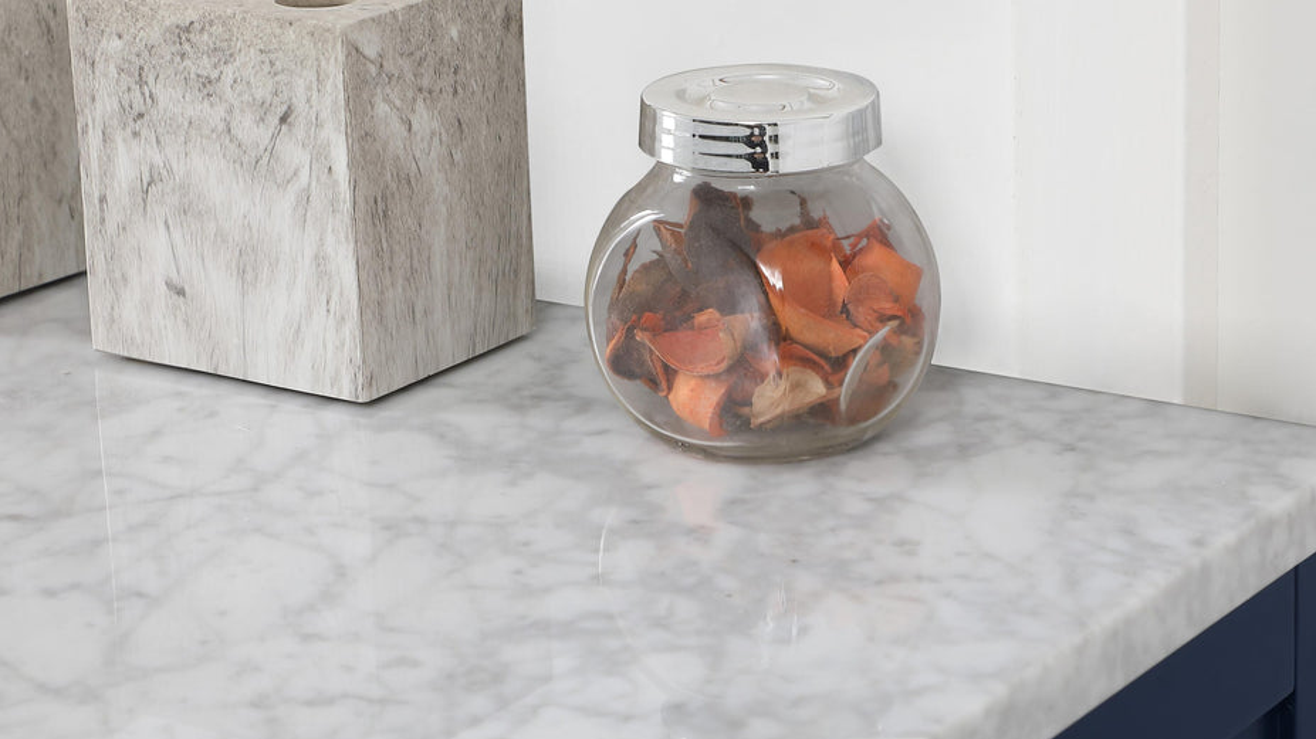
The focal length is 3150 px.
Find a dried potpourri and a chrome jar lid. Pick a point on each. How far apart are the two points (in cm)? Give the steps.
Dried potpourri: at (765, 318), depth ≈ 71.9 cm
Chrome jar lid: at (760, 119), depth ≈ 72.1 cm
Difference across the image ≈ 4.6 cm
Depth difference = 72.1 - 71.9 = 0.2 cm
Straight-line distance = √(difference across the image² + depth difference²) = √(4.6² + 0.2²) = 4.6 cm
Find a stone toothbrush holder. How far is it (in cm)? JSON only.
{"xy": [304, 165], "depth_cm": 75.9}
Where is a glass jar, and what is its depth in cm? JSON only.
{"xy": [761, 267], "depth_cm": 72.0}
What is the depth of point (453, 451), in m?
0.756
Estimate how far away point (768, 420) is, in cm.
73.0
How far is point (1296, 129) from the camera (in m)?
0.753
